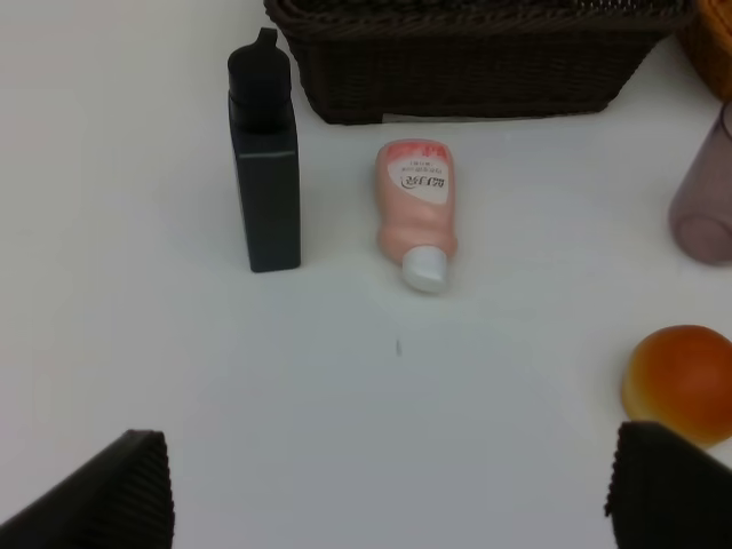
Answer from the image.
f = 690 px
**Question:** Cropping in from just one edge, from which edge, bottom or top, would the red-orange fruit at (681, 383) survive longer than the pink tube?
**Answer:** Top

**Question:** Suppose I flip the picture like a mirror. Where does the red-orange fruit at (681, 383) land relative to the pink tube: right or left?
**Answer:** Left

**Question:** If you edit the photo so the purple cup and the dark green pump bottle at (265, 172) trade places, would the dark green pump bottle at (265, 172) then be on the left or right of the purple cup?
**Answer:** Right

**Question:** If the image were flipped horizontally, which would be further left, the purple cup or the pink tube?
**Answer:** The purple cup

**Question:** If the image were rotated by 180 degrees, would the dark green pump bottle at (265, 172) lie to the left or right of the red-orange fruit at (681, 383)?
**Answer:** Right

